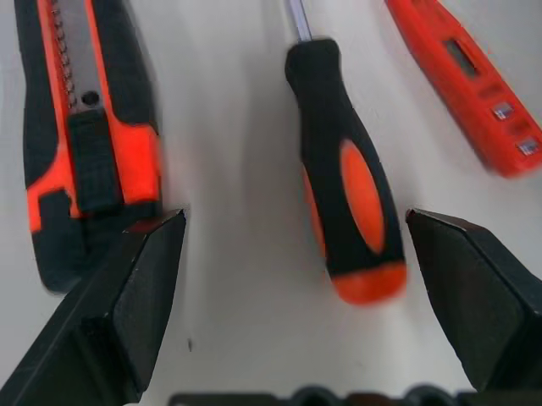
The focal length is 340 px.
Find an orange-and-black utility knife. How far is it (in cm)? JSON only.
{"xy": [93, 168], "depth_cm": 9.4}
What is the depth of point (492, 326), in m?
0.065
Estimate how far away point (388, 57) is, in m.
0.123
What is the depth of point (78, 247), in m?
0.089
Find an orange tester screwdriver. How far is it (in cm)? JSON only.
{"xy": [349, 194], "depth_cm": 9.1}
